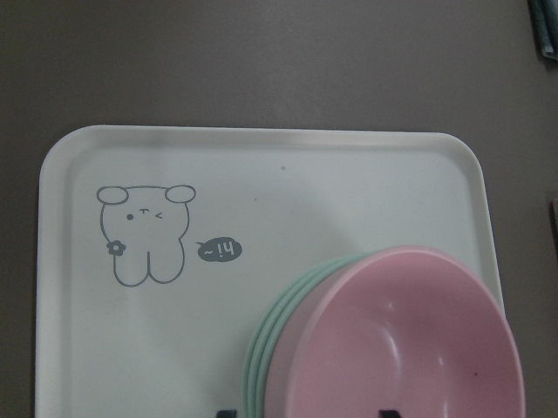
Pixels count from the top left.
Input: Looking at this photo, what's the depth of the pink bowl seen at 401,347? [inches]
Output: about 10 inches
Input: Distance from camera to the surface at 534,245 minus distance to the green bowls seen at 266,339: what is it? [inches]
Output: about 4 inches
Input: Can you measure the green bowls seen at 266,339 to the surface at 370,390? [inches]
Output: about 3 inches
